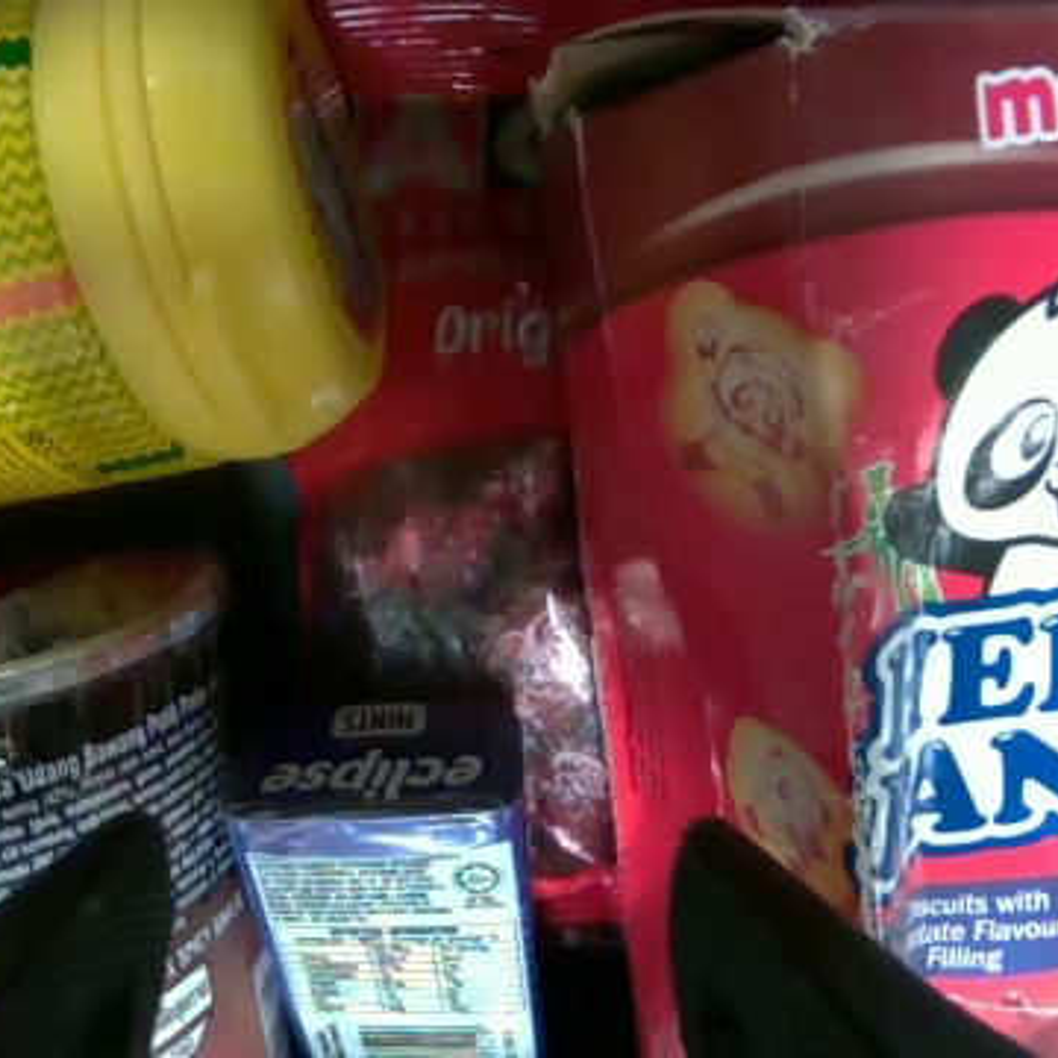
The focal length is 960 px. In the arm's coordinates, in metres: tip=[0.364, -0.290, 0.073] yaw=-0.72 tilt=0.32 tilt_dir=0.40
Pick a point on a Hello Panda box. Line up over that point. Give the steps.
Hello Panda box: at (906, 204)
Spot straight below the gripper: (368, 742)
Offset right in the picture ≈ 0.039 m
Offset up in the picture ≈ 0.062 m
Picture right, in the arm's axes = (cos(yaw), sin(yaw)) = (cos(-0.72), sin(-0.72)) = (0.752, -0.659)
Picture up, in the arm's axes = (-sin(yaw), cos(yaw)) = (0.659, 0.752)
Move = offset right × picture right + offset up × picture up = 0.039 × (0.752, -0.659) + 0.062 × (0.659, 0.752) = (0.070, 0.021) m
New position = tip + move = (0.364, -0.290) + (0.070, 0.021) = (0.434, -0.269) m
Length of the move = √(0.070² + 0.021²) = 0.073 m
Already lined up (within 0.02 m)? 0.073 ≥ 0.02, so no
